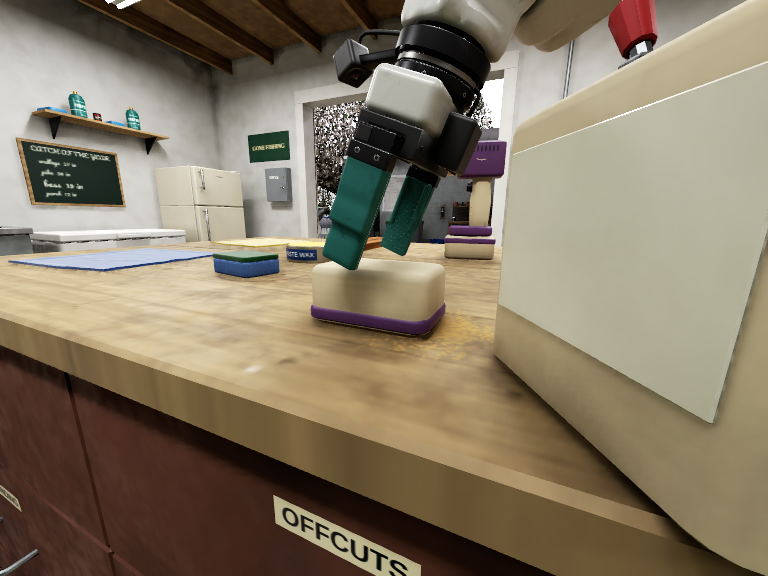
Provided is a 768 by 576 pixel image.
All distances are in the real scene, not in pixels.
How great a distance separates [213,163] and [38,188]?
1.663m

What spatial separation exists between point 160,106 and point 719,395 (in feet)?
14.338

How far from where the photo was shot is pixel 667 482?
0.097 meters

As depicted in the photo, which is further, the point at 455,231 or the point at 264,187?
the point at 264,187

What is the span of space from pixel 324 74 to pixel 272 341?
11.872 ft

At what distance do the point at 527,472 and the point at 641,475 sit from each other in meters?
0.036

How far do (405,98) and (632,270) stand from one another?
0.162 metres

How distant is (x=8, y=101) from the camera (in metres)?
2.279

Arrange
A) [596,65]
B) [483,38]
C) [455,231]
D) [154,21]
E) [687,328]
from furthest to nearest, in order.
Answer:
1. [154,21]
2. [596,65]
3. [455,231]
4. [483,38]
5. [687,328]

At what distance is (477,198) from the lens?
688 mm

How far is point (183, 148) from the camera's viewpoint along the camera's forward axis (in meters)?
3.451

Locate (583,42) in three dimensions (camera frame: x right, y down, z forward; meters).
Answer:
(1.440, -1.772, 2.233)

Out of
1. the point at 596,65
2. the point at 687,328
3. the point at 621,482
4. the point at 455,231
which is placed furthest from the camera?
the point at 596,65

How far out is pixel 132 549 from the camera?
330 millimetres

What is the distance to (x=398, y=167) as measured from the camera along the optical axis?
984.9 centimetres

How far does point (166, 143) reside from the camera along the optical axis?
3.286 meters

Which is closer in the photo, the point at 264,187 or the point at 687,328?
the point at 687,328

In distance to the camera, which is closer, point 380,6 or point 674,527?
point 674,527

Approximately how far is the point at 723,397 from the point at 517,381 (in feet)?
0.344

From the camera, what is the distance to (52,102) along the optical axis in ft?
8.155

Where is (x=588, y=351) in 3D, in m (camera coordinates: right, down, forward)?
(0.083, 0.026, 0.125)

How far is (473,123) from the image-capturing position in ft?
0.694

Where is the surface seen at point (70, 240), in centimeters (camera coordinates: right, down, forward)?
(-223.3, -33.8, 220.4)
